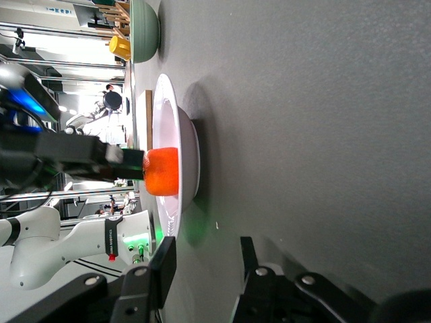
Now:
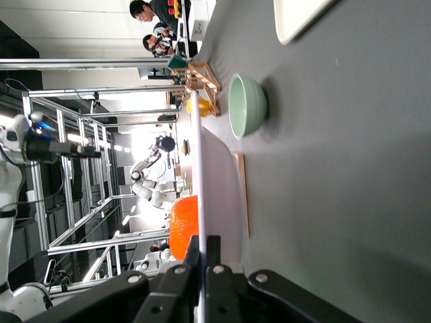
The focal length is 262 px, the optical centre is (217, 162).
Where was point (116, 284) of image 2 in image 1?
on the gripper
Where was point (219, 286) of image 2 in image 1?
on the gripper
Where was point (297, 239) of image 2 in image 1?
hidden
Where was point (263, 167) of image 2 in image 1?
hidden
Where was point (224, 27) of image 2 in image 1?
out of view
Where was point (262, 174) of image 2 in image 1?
hidden
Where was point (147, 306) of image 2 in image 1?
on the gripper
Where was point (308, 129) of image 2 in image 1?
[174, 43]
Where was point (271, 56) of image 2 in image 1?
out of view
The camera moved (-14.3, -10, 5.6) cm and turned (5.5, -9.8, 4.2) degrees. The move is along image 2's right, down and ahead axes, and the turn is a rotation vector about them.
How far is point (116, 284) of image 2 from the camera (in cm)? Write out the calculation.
In image 1: it moves with the camera, so can't triangulate
Estimated depth ≈ 10.8 cm
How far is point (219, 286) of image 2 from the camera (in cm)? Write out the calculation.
In image 1: it moves with the camera, so can't triangulate
Estimated depth ≈ 10.4 cm
